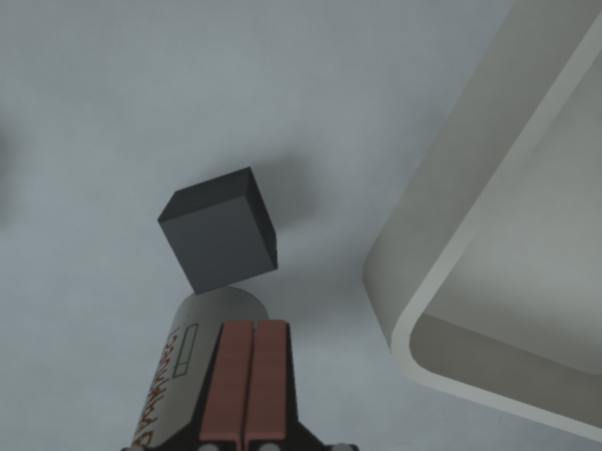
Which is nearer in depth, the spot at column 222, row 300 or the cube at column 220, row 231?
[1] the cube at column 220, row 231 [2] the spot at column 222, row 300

1

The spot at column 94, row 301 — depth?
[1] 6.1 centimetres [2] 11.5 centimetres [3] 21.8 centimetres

3

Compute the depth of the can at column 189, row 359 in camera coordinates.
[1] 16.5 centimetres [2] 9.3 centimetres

1

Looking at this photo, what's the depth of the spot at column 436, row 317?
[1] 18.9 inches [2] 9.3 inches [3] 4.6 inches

2

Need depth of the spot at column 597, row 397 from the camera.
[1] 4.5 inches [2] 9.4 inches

2

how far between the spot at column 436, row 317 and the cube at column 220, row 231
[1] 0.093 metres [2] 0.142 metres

2

